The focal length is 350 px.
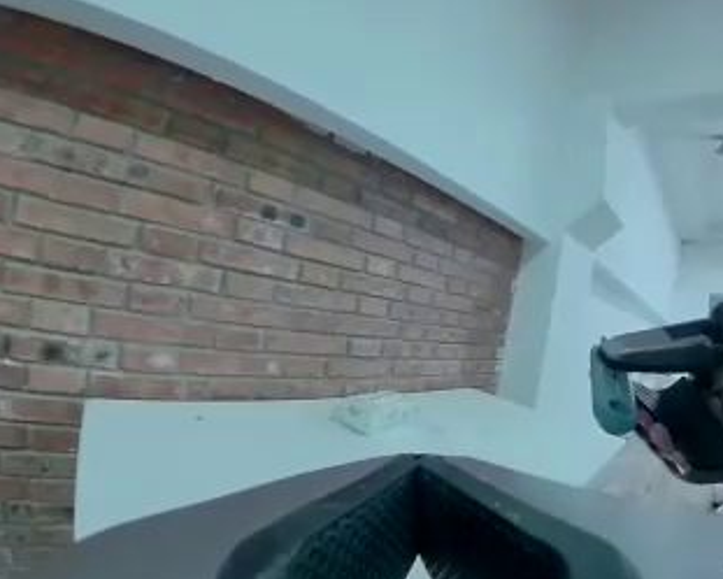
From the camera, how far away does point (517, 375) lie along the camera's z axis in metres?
1.350

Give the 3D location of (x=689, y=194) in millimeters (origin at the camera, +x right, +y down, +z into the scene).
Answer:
(3851, -1158, 3028)

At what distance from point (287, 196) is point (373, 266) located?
305mm

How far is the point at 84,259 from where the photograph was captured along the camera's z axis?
562 millimetres

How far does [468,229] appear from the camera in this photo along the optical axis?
1.199 m

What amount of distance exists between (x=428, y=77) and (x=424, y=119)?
0.125 m

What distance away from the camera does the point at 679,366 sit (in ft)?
0.606

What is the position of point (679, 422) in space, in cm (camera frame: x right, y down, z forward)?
(23.8, 10.3, 19.2)

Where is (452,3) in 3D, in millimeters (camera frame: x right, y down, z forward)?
(249, -865, 854)

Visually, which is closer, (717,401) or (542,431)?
(717,401)

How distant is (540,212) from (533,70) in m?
0.581

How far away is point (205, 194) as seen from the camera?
68.2 centimetres

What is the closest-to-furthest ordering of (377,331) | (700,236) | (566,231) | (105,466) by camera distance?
(105,466) < (377,331) < (566,231) < (700,236)

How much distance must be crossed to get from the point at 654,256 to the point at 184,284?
155.95 inches

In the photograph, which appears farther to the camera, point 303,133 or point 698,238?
point 698,238

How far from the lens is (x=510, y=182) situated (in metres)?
1.098

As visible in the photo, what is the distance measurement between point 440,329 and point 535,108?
945mm

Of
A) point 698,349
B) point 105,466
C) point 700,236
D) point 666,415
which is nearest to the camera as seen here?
point 698,349

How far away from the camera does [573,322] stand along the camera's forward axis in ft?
4.611

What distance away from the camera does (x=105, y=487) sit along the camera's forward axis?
1.150ft

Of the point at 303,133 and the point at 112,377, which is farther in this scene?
the point at 303,133

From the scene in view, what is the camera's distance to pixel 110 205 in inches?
22.81

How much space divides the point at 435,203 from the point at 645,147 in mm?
2820
